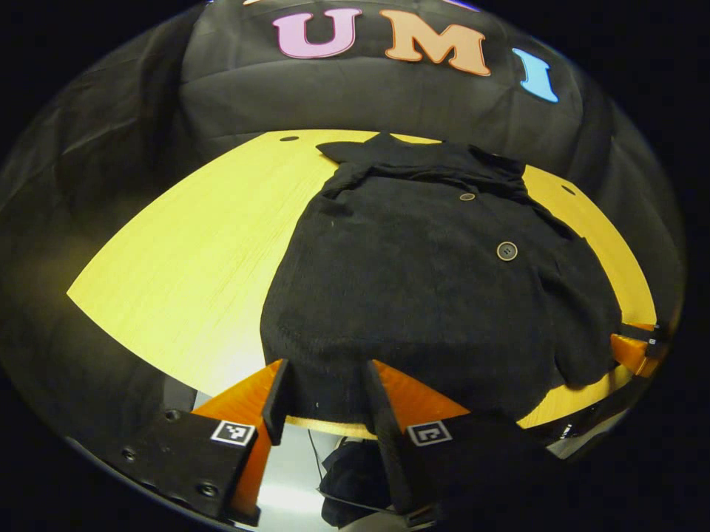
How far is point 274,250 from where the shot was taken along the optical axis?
21.6cm

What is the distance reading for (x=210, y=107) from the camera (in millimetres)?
549

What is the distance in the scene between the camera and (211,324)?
0.155 metres

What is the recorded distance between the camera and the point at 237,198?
289mm

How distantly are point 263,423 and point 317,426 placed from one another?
0.063 meters

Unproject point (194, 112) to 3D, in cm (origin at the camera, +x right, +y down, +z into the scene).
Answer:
(-59.8, -69.2, 55.2)

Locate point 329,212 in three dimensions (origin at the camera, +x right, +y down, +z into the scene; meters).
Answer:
(-0.026, -0.064, 0.237)

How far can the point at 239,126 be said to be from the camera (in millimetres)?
630

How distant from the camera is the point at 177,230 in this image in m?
0.239

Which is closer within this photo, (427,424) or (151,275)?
(427,424)

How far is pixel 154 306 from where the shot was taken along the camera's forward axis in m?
0.159

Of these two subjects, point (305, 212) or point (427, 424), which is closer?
point (427, 424)

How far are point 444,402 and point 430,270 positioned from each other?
127mm

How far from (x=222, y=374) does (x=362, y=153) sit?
400mm

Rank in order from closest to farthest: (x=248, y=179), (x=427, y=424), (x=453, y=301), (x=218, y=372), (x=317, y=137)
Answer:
(x=427, y=424) < (x=218, y=372) < (x=453, y=301) < (x=248, y=179) < (x=317, y=137)

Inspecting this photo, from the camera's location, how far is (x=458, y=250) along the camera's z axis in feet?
0.673

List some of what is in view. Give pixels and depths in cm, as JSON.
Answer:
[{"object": "yellow table", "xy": [190, 258], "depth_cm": 20.5}, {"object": "black buttoned garment", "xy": [419, 281], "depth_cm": 18.4}]

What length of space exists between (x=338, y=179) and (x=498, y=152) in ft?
2.284
